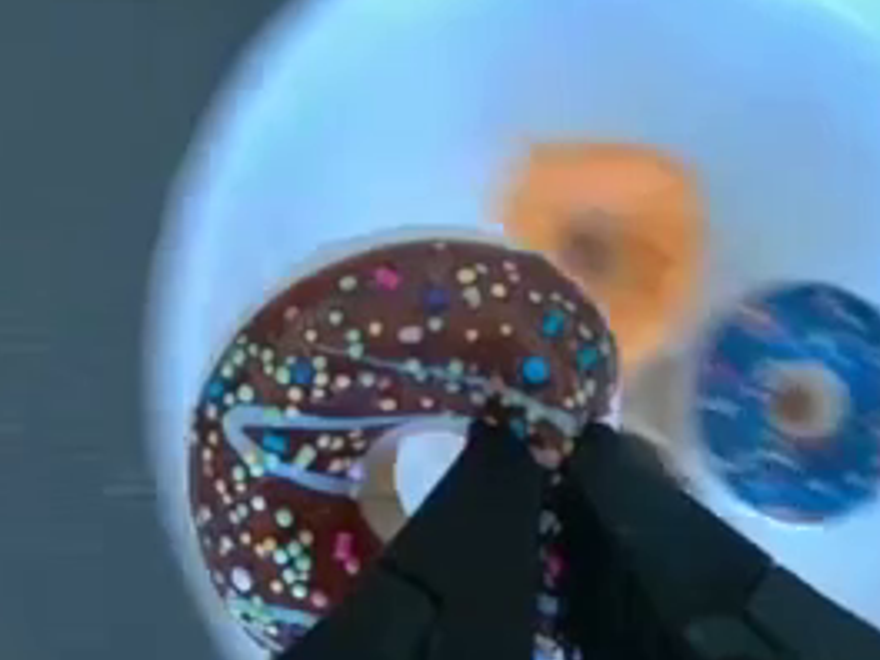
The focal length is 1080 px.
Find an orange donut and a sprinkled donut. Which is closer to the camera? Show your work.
Orange donut: pixel (605, 201), depth ≈ 20.0 cm
Sprinkled donut: pixel (435, 331), depth ≈ 10.3 cm
Depths: 10.3 < 20.0
Closer to the camera: sprinkled donut
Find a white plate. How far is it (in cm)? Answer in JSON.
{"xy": [665, 1], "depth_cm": 23.0}
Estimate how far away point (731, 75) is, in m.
0.232
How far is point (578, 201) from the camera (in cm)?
19.8
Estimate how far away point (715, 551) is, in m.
0.078
